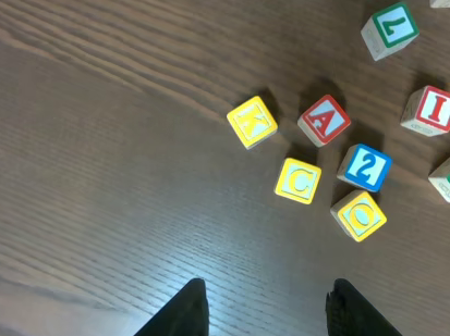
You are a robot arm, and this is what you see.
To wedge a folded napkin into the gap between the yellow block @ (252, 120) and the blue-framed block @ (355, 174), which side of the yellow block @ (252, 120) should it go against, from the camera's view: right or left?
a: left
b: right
b
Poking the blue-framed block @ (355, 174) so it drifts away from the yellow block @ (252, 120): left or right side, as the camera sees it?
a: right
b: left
b
